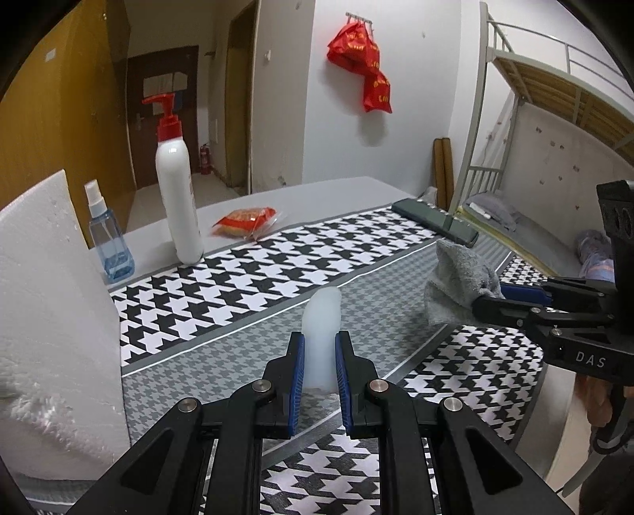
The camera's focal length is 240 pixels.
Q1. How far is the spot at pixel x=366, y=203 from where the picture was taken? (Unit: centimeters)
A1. 44.1 cm.

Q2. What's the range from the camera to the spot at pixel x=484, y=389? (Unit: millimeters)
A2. 161 mm.

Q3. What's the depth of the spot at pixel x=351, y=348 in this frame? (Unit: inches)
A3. 4.1 in.

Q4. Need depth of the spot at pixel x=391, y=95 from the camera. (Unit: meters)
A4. 1.269 m.

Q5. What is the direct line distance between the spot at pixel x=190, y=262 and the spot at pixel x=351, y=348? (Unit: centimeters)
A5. 23.6 cm.

